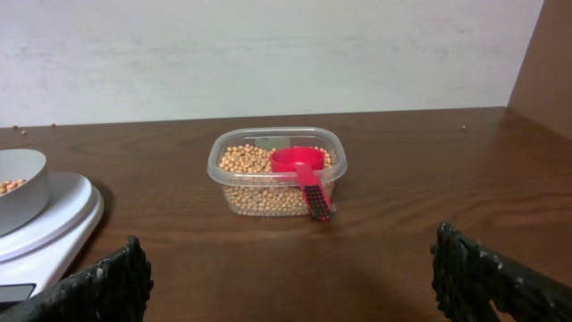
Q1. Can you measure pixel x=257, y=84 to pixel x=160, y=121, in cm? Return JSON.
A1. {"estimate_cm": 21.8}

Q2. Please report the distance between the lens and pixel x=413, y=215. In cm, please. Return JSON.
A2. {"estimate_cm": 35.4}

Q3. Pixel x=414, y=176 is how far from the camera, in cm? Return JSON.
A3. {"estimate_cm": 42.4}

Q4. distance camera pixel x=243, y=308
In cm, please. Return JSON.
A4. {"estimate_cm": 25.6}

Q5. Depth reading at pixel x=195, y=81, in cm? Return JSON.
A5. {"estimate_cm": 57.4}

